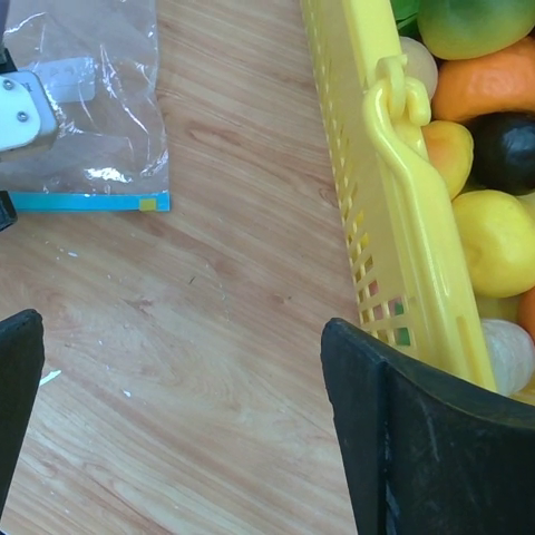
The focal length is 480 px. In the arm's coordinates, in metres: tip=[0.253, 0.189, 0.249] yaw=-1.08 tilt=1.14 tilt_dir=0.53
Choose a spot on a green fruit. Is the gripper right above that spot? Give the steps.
Green fruit: pixel (469, 28)
Spot straight below the gripper: (222, 363)
Error right in the picture ≈ 0.172 m
Error up in the picture ≈ 0.210 m
Picture right, in the arm's axes = (cos(yaw), sin(yaw)) = (cos(-1.08), sin(-1.08)) = (0.471, -0.882)
Picture up, in the arm's axes = (-sin(yaw), cos(yaw)) = (0.882, 0.471)
Move = error right · picture right + error up · picture up = 0.172 · (0.471, -0.882) + 0.210 · (0.882, 0.471) = (0.266, -0.053) m
Target = tip + move = (0.253, 0.189) + (0.266, -0.053) = (0.519, 0.136) m
Distance to move = √(0.266² + (-0.053)²) = 0.271 m
Lined up (within 0.02 m)? 0.271 ≥ 0.02, so no
